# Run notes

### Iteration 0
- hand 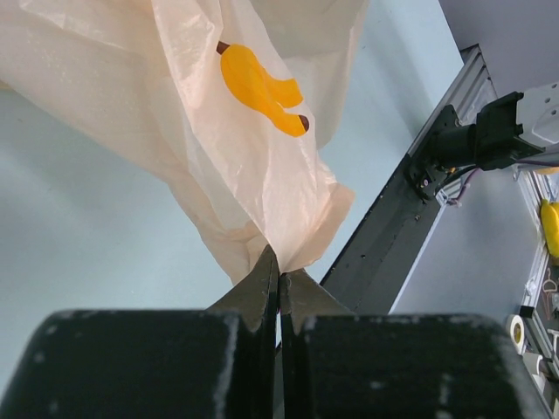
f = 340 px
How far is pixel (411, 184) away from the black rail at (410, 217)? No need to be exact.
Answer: Straight-line distance, pixel (411, 184) to the black rail at (410, 217): 5 cm.
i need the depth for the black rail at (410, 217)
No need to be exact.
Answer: The camera is separated from the black rail at (410, 217) by 51 cm.
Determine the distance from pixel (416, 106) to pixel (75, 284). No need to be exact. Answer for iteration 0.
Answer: A straight line from pixel (416, 106) to pixel (75, 284) would be 52 cm long.
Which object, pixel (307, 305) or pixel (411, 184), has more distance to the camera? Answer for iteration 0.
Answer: Checking pixel (307, 305) against pixel (411, 184), the farther from the camera turns out to be pixel (411, 184).

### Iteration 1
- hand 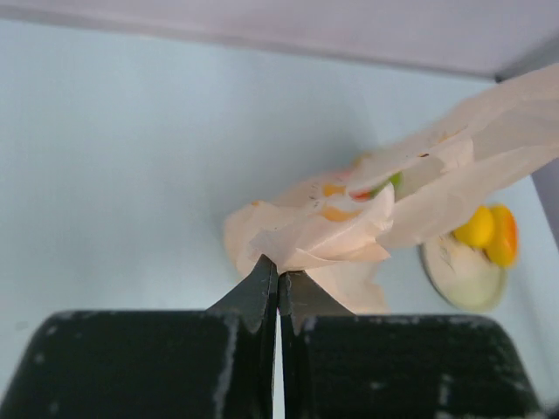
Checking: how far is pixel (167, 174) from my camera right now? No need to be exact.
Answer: The distance from the camera to pixel (167, 174) is 44 cm.
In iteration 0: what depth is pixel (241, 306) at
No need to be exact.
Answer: The distance from the camera to pixel (241, 306) is 8 cm.
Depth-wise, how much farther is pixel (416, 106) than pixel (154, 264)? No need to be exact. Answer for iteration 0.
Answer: How much farther pixel (416, 106) is than pixel (154, 264) from the camera: 26 cm.
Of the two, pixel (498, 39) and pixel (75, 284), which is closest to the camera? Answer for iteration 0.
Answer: Of pixel (75, 284) and pixel (498, 39), the one nearer the lens is pixel (75, 284).
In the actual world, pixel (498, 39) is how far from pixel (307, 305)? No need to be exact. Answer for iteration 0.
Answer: The 3D distance between pixel (498, 39) and pixel (307, 305) comes to 81 cm.
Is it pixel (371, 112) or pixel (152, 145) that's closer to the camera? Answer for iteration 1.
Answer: Of pixel (371, 112) and pixel (152, 145), nearest the camera position is pixel (152, 145).
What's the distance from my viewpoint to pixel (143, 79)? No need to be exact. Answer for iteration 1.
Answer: The distance between the lens and pixel (143, 79) is 46 cm.
